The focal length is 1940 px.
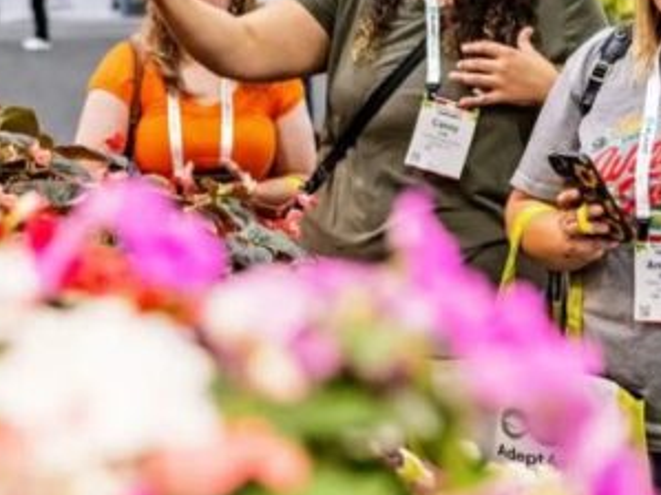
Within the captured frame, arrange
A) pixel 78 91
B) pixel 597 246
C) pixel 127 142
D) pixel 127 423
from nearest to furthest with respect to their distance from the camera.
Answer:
pixel 127 423 → pixel 597 246 → pixel 127 142 → pixel 78 91

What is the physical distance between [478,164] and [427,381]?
2.21 m

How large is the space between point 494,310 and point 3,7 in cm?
2633

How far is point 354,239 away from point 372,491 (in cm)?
231

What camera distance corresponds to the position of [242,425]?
2.14ft

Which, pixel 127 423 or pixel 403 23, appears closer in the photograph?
pixel 127 423

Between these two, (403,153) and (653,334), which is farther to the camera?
(403,153)

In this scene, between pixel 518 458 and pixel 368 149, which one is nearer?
pixel 518 458

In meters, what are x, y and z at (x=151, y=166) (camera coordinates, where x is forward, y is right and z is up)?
(3.61, -0.33, 0.15)

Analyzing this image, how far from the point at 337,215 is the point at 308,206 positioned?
64mm

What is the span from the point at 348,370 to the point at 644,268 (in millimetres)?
1747

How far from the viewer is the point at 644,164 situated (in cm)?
241

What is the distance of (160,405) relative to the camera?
62 centimetres

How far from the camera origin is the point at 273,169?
148 inches

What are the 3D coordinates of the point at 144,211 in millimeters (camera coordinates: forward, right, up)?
(792, -76, 15)

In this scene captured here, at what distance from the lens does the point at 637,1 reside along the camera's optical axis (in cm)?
249

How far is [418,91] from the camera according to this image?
2929mm

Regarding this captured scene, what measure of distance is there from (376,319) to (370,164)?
2.30m

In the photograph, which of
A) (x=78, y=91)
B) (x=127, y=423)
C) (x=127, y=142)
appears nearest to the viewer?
(x=127, y=423)

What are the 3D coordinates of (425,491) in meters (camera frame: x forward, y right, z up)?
(0.84, 0.04, -0.10)

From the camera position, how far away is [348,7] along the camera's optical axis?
3025mm

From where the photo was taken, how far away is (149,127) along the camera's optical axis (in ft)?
11.9

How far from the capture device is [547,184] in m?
2.54
